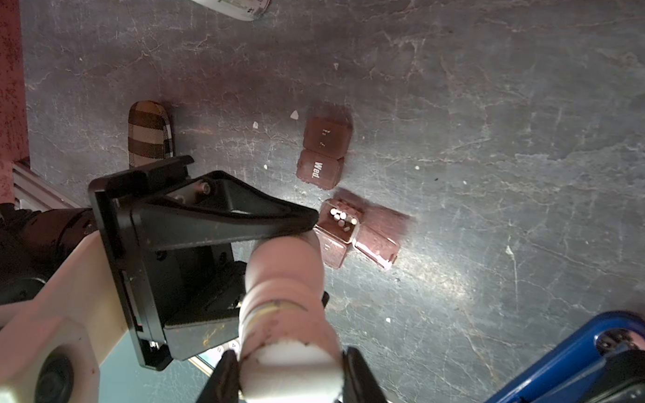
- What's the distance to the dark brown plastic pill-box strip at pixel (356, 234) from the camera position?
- 30.0 cm
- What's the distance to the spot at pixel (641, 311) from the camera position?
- 25.8 cm
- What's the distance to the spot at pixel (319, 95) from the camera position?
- 30.1 cm
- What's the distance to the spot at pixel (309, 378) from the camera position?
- 9.2 cm
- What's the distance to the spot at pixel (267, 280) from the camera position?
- 11.1 cm
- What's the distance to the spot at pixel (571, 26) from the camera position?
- 23.0 cm
